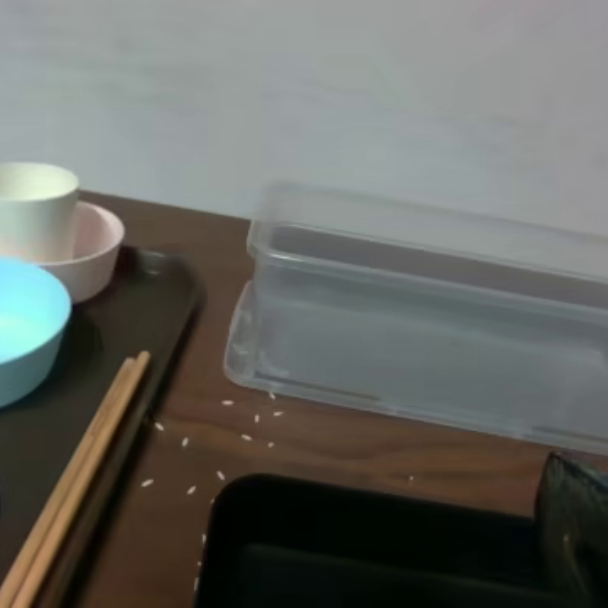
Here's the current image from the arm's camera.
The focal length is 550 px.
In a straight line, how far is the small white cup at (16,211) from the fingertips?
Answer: About 33.0 cm.
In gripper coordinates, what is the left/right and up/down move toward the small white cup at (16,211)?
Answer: Left 16.4 cm, down 2.6 cm.
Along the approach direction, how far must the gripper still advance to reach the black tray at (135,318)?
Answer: About 30.3 cm.
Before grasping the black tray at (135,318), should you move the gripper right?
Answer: No.
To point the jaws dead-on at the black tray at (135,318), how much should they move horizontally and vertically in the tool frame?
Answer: Left 9.4 cm, down 11.4 cm.
